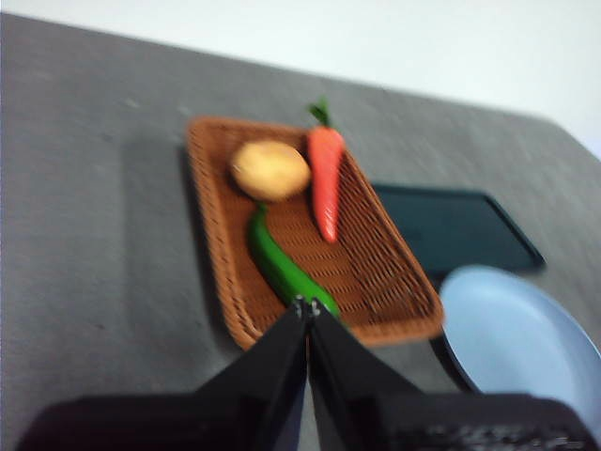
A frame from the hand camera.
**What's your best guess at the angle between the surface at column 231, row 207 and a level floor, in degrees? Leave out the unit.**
1

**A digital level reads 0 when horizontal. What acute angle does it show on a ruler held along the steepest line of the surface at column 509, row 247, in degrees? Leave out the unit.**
2

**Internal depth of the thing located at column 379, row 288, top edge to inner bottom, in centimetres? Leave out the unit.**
5.0

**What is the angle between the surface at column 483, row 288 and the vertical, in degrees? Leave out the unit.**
47

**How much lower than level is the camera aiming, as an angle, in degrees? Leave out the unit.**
40

